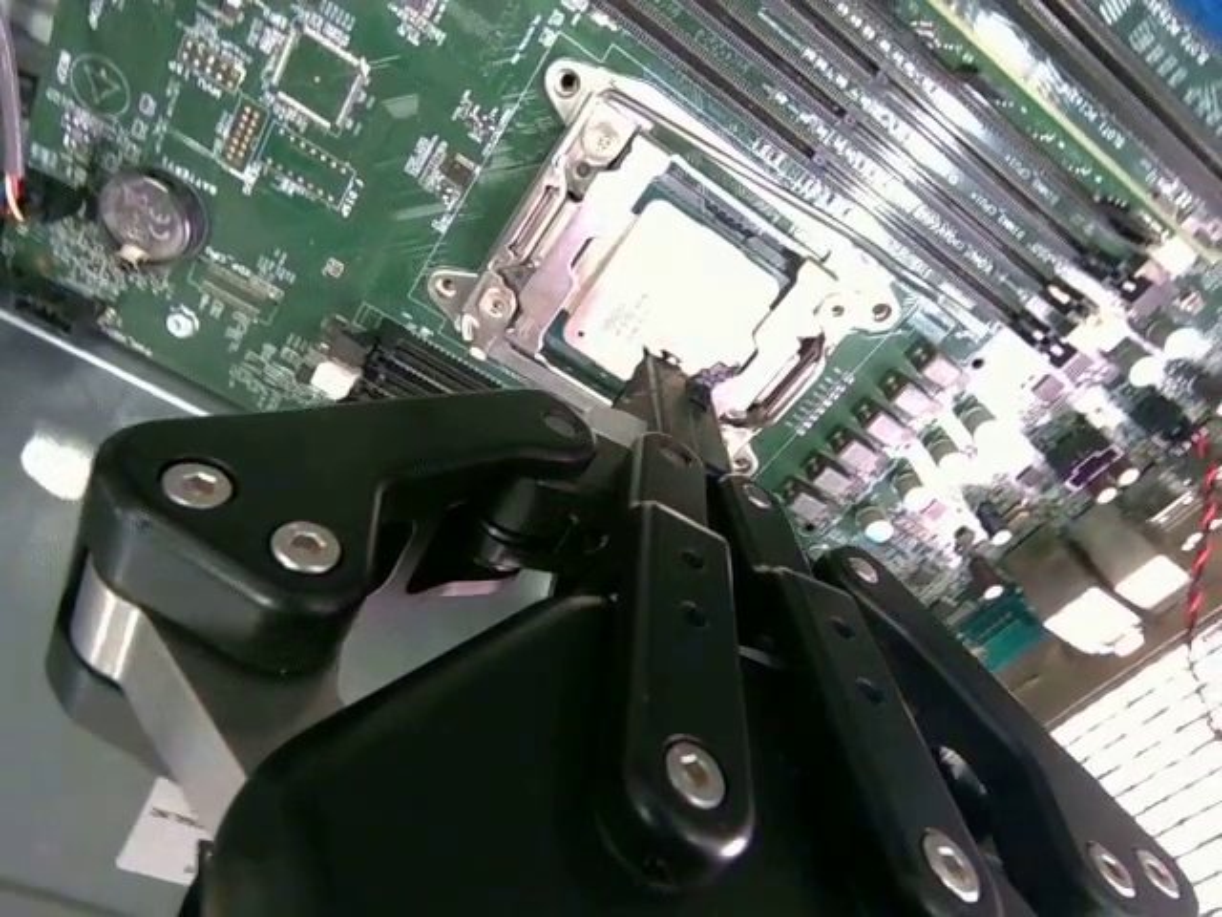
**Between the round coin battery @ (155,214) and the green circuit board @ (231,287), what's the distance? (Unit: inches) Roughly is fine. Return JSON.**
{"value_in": 1}

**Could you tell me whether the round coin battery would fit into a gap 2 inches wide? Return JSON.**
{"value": true}

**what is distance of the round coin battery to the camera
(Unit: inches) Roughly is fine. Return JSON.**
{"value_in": 7}

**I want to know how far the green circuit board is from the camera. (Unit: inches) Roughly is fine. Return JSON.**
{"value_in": 7}

